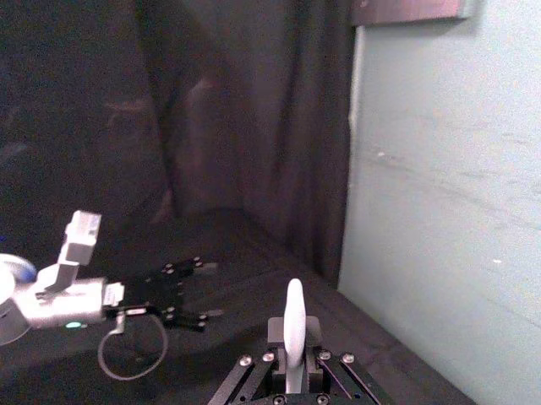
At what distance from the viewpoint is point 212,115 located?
2.795ft

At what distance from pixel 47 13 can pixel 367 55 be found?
0.700 m

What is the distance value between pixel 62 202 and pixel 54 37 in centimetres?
36.2

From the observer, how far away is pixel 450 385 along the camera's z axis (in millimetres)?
455

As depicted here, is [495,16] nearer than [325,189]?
Yes

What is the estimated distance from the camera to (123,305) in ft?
1.402

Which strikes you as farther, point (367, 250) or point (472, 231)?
point (367, 250)

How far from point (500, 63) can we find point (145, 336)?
30.39 inches

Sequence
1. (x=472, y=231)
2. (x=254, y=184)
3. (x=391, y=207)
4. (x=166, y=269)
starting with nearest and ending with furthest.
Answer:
(x=166, y=269), (x=472, y=231), (x=391, y=207), (x=254, y=184)

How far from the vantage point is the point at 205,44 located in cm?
77.2

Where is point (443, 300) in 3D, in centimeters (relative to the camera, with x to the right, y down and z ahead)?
(41.7, 23.5, 79.4)

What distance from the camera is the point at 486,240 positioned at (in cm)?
68.0

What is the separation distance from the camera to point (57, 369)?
1.565ft

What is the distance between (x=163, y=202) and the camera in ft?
2.945

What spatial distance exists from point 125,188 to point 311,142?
50.4cm

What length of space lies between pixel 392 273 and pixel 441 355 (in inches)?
9.01

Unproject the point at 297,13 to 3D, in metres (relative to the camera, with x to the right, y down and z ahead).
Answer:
(0.065, -0.453, 0.785)

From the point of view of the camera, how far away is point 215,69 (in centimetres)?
80.4

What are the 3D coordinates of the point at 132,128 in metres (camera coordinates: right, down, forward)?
(-0.326, -0.178, 0.787)

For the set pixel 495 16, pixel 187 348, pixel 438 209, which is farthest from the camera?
pixel 438 209

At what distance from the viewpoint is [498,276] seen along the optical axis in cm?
67.4

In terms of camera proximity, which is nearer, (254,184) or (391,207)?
(391,207)

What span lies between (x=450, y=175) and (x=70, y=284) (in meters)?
0.720
